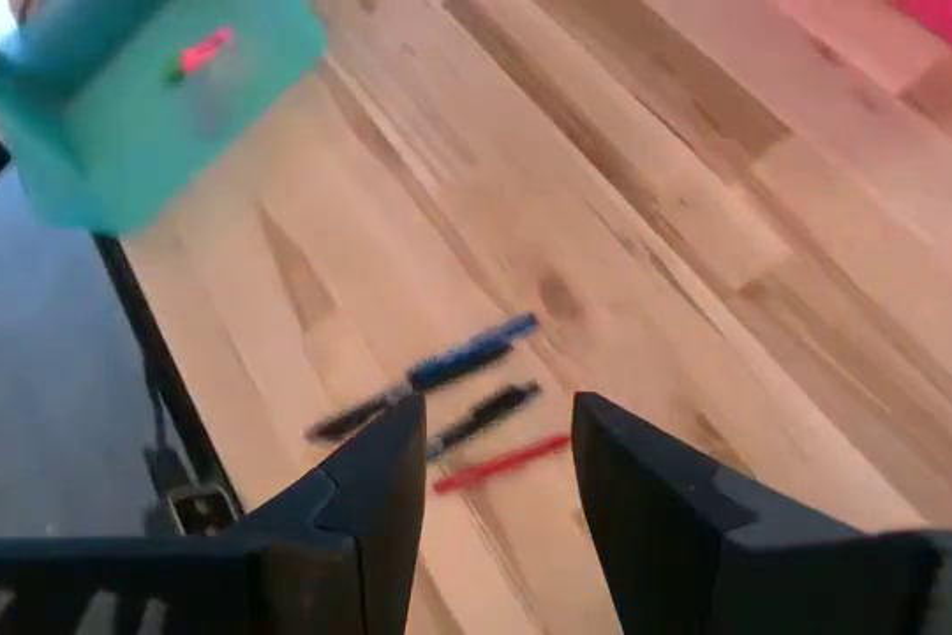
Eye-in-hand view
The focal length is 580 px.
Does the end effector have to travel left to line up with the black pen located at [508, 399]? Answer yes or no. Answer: No
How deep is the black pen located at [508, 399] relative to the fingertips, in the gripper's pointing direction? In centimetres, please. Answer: 19.6
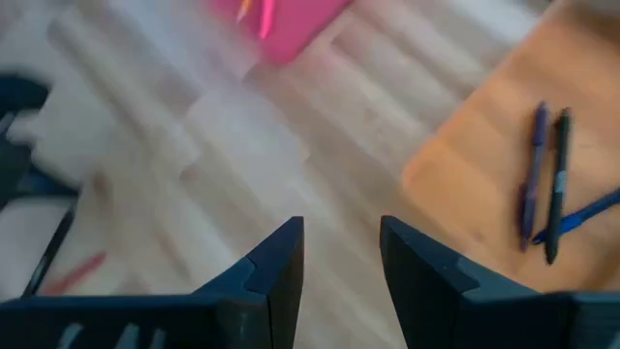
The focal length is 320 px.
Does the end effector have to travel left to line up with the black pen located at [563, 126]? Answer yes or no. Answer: No
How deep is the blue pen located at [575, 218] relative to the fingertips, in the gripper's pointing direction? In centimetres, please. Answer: 14.6
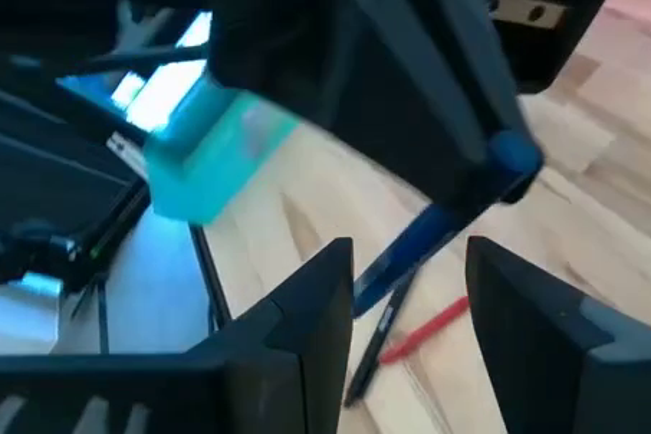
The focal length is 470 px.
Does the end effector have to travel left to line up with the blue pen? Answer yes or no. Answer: No
